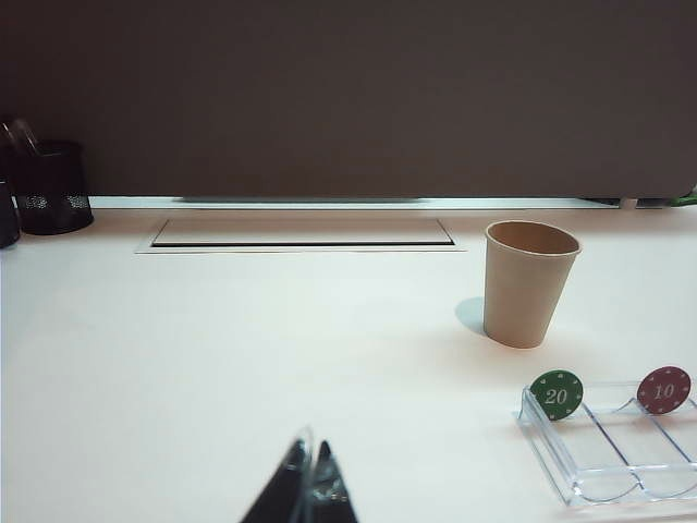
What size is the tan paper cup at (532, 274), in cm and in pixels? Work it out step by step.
Actual size ≈ 10.9 cm
Edge pixels: (531, 347), (534, 223)
Size in the image = sqrt((534 - 531)^2 + (347 - 223)^2) = 124 px
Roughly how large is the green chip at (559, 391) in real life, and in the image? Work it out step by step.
Actual size ≈ 3.1 cm
Edge pixels: (540, 404), (579, 379)
Size in the image = sqrt((579 - 540)^2 + (404 - 379)^2) = 46 px
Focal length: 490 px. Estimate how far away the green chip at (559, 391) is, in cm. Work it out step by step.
Depth = focal length * actual size / size in the image = 490 * 3.1 / 46 = 33.0 cm
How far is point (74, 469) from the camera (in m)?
0.296
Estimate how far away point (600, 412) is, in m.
0.355
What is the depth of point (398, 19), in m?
0.612
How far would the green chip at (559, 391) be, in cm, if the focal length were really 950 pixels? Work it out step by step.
Depth = focal length * actual size / size in the image = 950 * 3.1 / 46 = 64.0 cm
